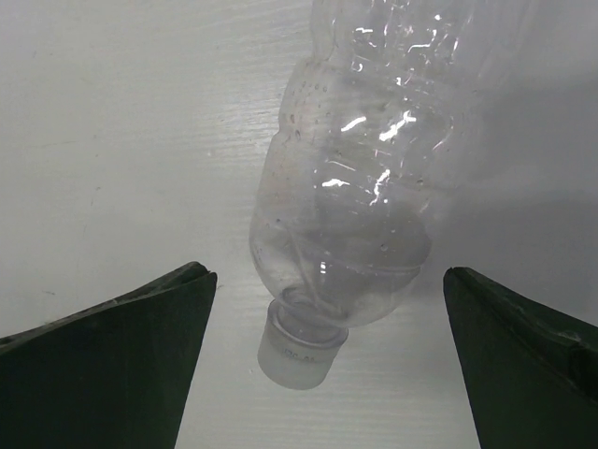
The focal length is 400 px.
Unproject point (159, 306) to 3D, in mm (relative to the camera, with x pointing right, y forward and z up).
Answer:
(-36, 108, -21)

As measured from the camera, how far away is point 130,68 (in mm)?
195

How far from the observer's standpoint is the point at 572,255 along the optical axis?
152 mm

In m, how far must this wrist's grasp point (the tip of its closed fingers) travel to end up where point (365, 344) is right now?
0.059

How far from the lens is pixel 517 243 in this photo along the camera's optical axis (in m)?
0.158

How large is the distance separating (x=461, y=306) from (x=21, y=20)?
24.1 centimetres

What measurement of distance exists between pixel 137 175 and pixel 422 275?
0.146m

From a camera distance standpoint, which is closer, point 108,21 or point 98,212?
point 108,21

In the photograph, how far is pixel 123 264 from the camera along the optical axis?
0.222 metres

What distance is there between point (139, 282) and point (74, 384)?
0.501ft

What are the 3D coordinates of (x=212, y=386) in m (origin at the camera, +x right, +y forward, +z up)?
(-0.046, 0.222, -0.087)

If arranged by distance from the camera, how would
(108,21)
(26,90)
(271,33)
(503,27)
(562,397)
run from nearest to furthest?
(562,397) < (503,27) < (271,33) < (108,21) < (26,90)

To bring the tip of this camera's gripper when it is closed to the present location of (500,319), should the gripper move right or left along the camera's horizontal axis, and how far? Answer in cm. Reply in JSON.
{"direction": "right", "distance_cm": 4.0}

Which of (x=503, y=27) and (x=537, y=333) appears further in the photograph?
(x=503, y=27)

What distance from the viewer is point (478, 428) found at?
4.42 inches

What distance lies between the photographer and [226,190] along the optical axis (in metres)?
0.194

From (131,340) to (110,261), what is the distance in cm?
14.4

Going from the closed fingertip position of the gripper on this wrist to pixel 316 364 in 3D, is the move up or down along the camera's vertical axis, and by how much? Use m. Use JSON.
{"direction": "down", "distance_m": 0.037}

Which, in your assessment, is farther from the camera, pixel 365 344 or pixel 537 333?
pixel 365 344

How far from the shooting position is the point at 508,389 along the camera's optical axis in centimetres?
9.2

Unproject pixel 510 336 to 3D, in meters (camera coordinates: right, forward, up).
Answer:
(0.050, 0.091, -0.026)

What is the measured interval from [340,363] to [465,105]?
0.426ft

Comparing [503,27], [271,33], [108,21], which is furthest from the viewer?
[108,21]

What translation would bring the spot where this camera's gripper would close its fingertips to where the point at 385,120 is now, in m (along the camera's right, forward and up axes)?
(0.022, 0.001, 0.057)

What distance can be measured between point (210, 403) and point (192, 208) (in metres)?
0.108

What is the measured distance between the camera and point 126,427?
0.306 feet

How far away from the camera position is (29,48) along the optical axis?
0.210 metres
